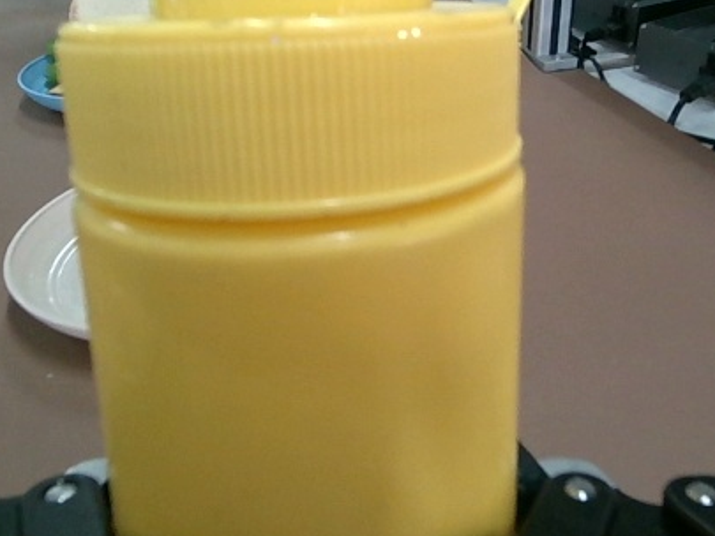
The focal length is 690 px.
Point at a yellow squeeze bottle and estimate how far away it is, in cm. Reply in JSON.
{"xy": [293, 141], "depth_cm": 6.8}
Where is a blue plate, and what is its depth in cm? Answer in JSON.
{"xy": [32, 78], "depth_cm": 66.4}
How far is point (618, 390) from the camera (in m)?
0.331
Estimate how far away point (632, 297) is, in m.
0.393
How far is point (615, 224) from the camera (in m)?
0.462
